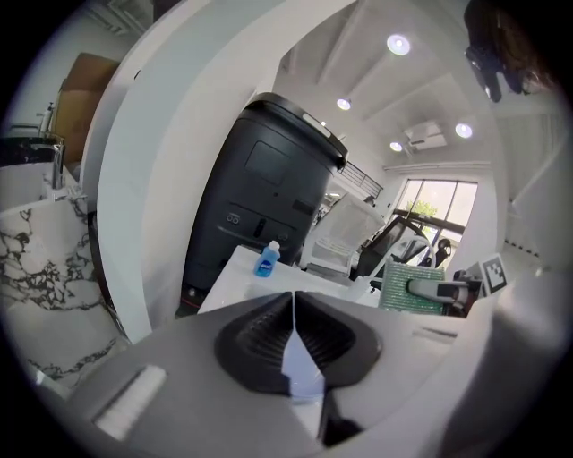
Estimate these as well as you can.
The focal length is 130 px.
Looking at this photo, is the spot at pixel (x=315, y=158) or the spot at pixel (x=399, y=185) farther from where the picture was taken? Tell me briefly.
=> The spot at pixel (x=399, y=185) is the farther one.
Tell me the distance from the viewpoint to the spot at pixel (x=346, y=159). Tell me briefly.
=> The spot at pixel (x=346, y=159) sits about 0.552 m away.
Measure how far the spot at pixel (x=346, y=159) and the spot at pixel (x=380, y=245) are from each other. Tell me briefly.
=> Estimated: 0.722 m.
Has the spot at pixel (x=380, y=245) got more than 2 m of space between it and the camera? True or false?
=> False
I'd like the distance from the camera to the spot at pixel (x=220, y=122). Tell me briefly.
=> 0.283 m or so.
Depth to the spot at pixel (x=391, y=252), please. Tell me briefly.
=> It's about 0.391 m away.
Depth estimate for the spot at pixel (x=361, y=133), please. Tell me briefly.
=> It's 4.791 m away.
